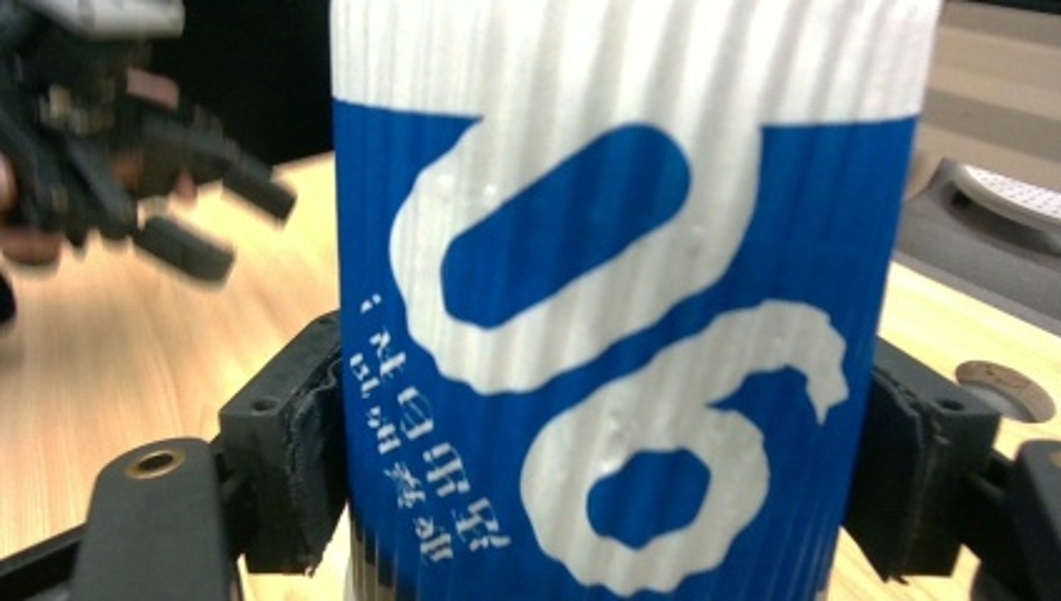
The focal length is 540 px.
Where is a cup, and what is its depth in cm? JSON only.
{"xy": [626, 301], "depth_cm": 4.8}
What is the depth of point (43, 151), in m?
0.230
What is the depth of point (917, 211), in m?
1.707
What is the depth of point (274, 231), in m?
0.448
